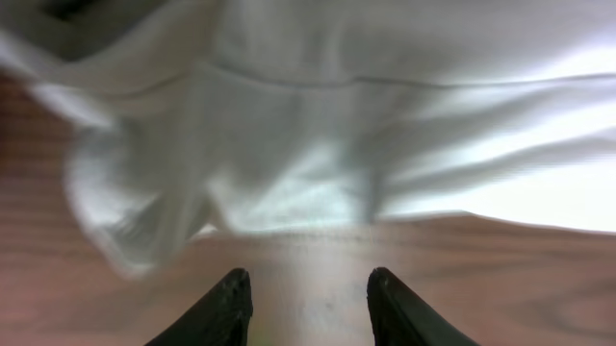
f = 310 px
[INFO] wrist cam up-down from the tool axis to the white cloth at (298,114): Up 5.0 cm.
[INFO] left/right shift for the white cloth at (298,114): Left 0.2 cm.
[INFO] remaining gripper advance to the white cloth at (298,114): 0.7 cm.
